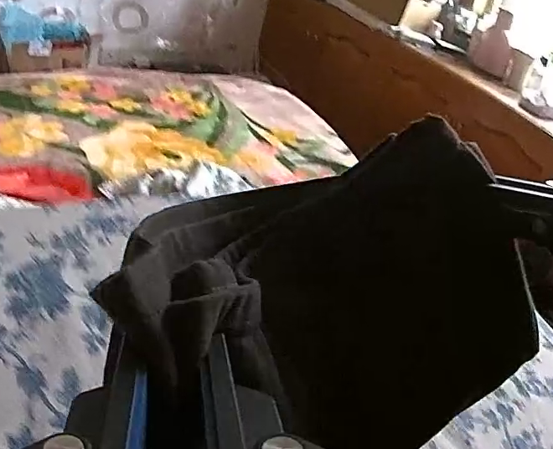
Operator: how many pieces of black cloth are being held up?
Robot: There is one piece of black cloth being held up.
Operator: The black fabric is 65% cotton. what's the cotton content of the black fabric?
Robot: The black fabric is 65% cotton.
Operator: Give me the range from the camera to the black pants at 362,281. Give it in metres.
Robot: 0.16
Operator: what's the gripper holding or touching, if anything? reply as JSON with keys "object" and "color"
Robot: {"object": "cloth", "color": "black"}
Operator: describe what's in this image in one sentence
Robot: A gripper holds up a piece of black fabric over a blue-and-white patterned sheet, with a flowery blanket and a wooden panel behind it.
Operator: Could you estimate how far the bed at 37,315 is from the camera? Give it in metres.
Robot: 0.30
